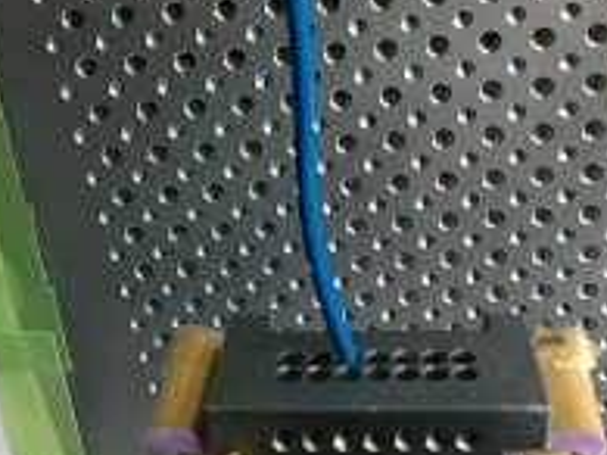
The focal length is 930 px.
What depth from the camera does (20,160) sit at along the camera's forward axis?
410 mm

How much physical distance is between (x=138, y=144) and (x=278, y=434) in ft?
0.982

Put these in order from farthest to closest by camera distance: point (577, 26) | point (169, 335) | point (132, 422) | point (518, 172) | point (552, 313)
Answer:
1. point (132, 422)
2. point (169, 335)
3. point (552, 313)
4. point (518, 172)
5. point (577, 26)

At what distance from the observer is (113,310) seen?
1.472 ft

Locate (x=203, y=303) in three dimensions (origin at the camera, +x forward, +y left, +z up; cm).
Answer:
(44.0, 4.6, -3.5)

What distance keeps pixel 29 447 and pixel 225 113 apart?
0.232 metres

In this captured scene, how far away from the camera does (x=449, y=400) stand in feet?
0.357

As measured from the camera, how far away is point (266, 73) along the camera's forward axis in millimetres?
375

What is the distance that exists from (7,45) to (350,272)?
6.70 inches

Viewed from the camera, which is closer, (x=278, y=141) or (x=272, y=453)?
(x=272, y=453)

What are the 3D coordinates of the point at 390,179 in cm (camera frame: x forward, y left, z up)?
(39.2, -3.7, 2.0)

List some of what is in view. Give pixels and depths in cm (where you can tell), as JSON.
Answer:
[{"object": "black connector", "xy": [375, 409], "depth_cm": 10.8}, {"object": "blue cable", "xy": [303, 95]}]

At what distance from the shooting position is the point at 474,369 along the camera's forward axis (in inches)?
4.49

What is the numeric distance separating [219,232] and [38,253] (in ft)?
0.277

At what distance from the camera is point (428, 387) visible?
0.111m

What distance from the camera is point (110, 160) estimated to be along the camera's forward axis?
406mm

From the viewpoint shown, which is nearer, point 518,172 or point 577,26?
point 577,26

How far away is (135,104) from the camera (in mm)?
387
